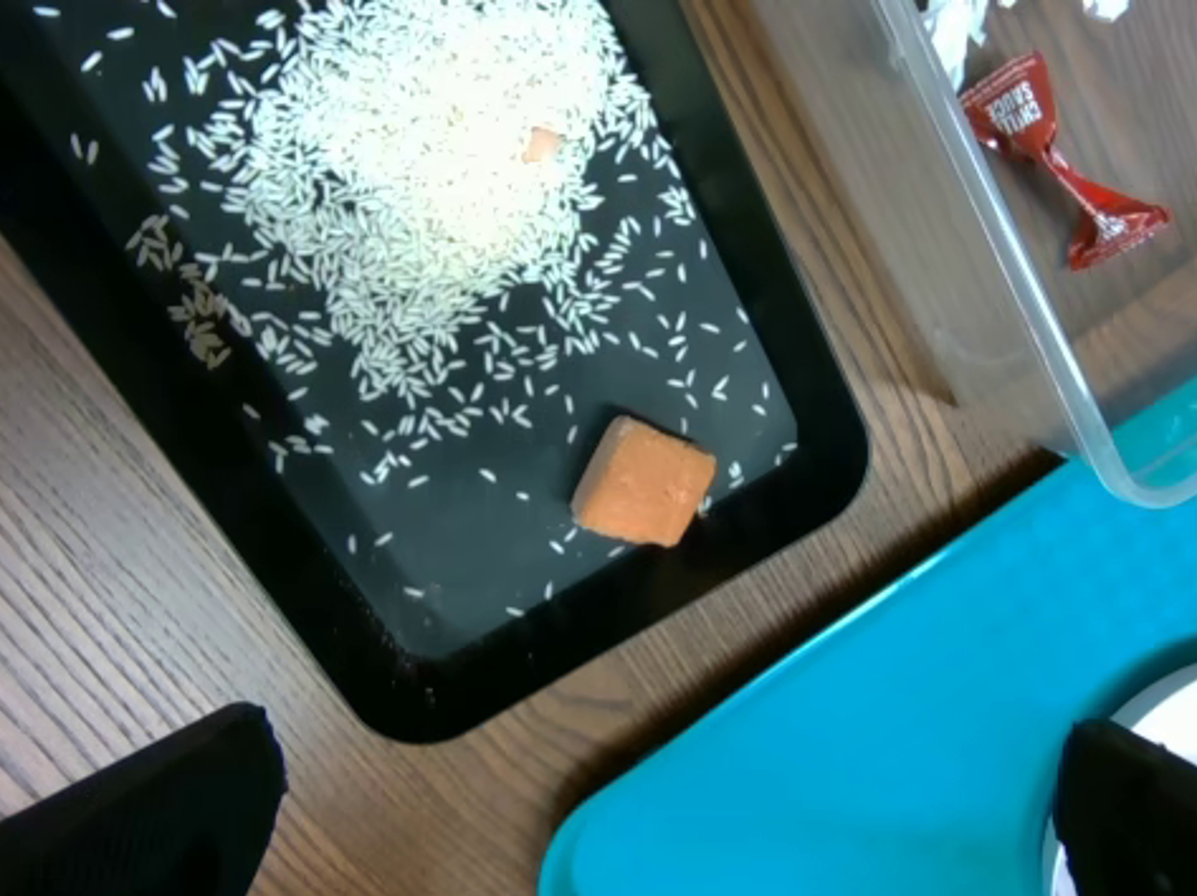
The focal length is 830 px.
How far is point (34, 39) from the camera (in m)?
0.231
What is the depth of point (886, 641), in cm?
33.4
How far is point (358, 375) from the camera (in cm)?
26.8
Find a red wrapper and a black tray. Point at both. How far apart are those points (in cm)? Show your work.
Red wrapper: at (1008, 105), depth ≈ 27.8 cm
Black tray: at (446, 618), depth ≈ 29.2 cm
Gap in the image plane ≈ 26.3 cm
Depth gap = 29.2 - 27.8 = 1.4 cm
Total distance = sqrt(gap in the image plane^2 + depth gap^2) = sqrt(26.3^2 + 1.4^2) = 26.3 cm
